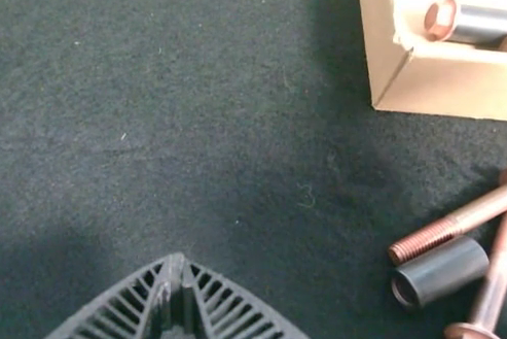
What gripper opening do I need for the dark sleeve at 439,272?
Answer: Probably around 16 mm.
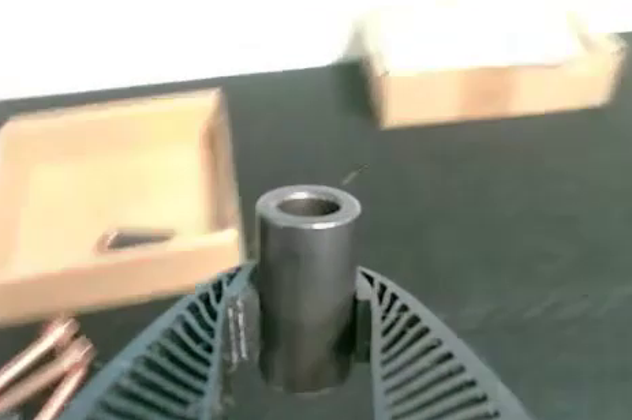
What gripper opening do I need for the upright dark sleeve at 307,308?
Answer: Probably around 20 mm.
